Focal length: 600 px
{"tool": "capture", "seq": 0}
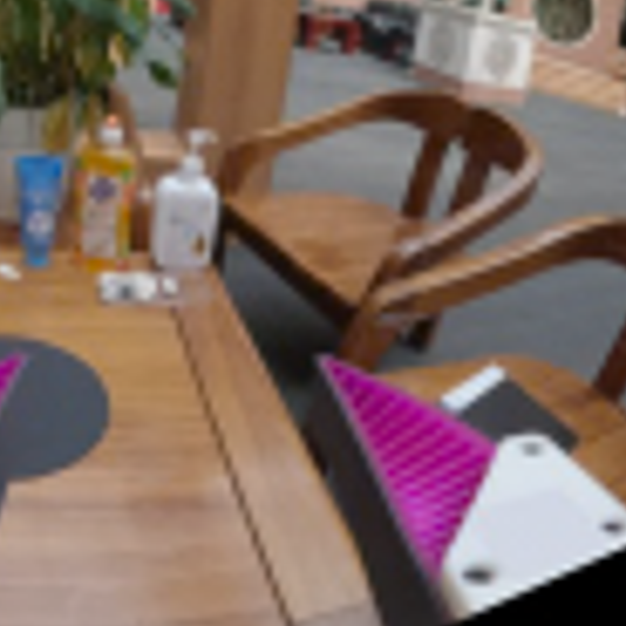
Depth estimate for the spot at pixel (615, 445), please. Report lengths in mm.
960
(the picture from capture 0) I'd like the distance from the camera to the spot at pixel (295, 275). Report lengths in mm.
1314
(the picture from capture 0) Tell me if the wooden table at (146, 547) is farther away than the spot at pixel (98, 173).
no
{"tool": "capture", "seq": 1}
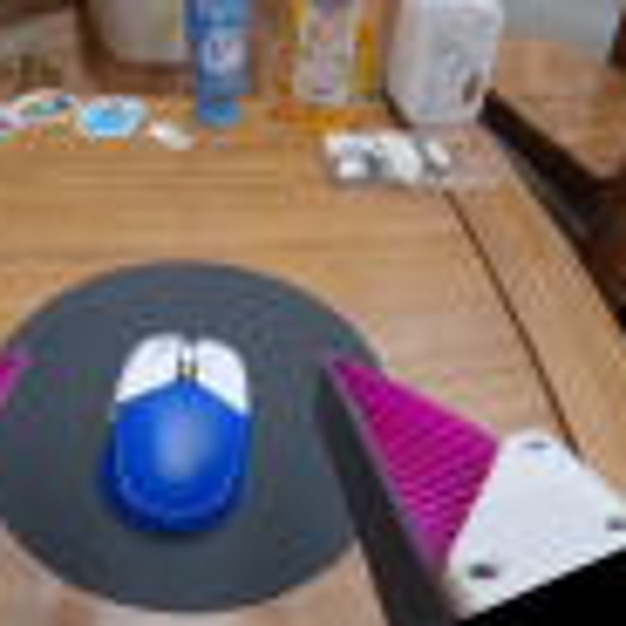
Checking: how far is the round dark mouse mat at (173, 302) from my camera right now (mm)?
341
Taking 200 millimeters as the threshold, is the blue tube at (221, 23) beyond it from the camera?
yes
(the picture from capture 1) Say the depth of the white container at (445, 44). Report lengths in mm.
460
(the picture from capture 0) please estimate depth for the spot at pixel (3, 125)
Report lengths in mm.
995
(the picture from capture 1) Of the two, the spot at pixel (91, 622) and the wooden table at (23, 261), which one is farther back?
wooden table at (23, 261)
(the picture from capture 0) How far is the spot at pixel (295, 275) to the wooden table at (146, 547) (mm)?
908
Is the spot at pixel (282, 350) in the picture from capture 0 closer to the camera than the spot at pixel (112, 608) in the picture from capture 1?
no
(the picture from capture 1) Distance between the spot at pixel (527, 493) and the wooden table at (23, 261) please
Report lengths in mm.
332
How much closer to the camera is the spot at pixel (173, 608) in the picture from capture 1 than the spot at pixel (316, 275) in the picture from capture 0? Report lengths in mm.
1034
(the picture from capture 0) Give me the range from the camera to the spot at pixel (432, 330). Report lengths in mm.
1817
